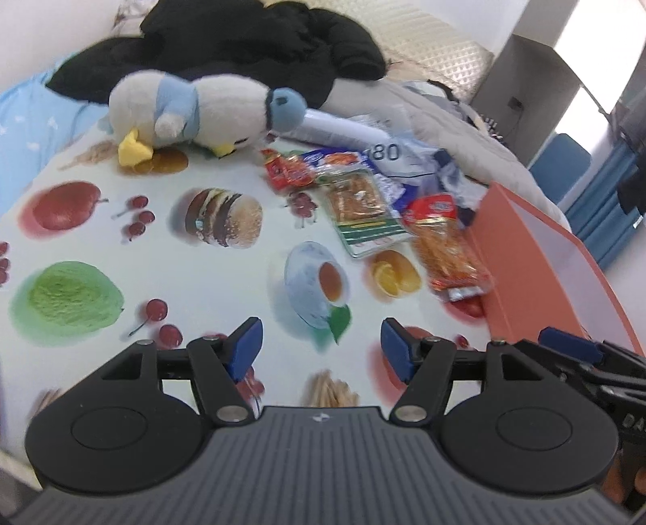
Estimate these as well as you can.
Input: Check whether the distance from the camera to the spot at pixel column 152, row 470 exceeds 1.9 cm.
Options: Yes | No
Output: Yes
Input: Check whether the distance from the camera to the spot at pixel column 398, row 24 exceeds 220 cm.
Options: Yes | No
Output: No
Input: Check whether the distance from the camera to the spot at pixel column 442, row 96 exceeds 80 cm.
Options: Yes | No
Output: Yes
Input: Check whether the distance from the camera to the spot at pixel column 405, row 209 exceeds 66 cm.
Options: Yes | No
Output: No
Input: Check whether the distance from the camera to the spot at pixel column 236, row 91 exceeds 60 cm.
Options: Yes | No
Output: No
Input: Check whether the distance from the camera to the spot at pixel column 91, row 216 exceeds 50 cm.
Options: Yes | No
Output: No
